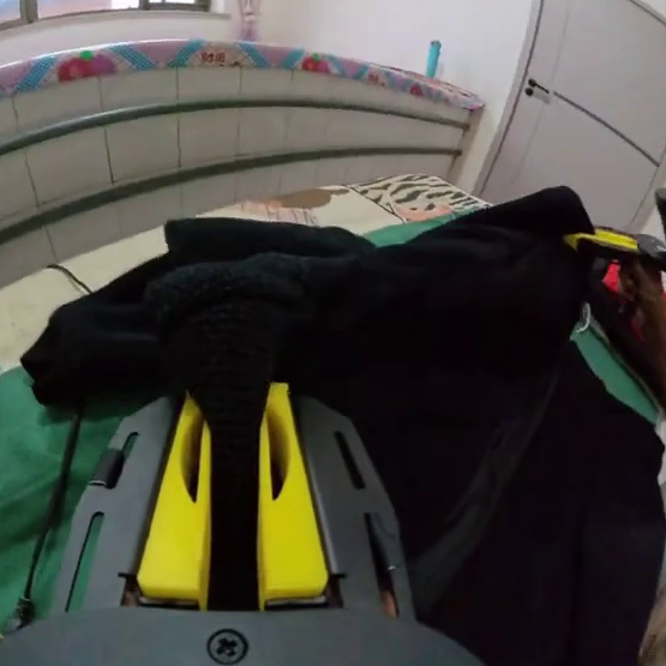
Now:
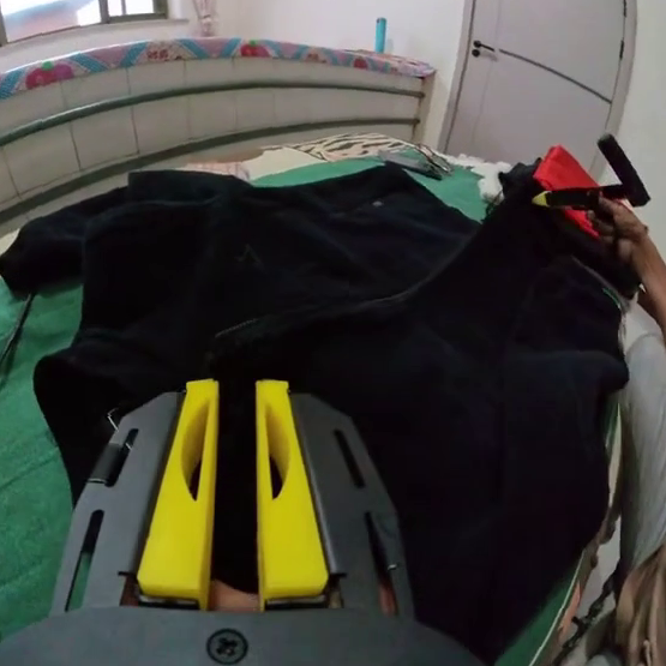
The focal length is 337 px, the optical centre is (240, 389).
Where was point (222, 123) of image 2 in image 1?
[272, 141]
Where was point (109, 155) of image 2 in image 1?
[147, 167]
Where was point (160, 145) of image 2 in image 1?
[204, 160]
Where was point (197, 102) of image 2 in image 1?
[249, 116]
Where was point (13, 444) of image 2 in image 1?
hidden
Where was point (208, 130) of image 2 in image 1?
[256, 148]
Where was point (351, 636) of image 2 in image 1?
on the gripper
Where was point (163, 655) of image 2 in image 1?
on the gripper
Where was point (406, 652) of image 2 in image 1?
on the gripper
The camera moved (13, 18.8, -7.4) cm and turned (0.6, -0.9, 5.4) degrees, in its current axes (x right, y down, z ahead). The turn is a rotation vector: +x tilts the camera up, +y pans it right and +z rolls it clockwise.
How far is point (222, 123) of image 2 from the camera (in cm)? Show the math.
In image 1: (272, 141)
Lens distortion: too large to triangulate
Depth ≈ 121.6 cm
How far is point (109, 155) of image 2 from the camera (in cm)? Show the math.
In image 1: (147, 167)
Lens distortion: too large to triangulate
Depth ≈ 102.8 cm
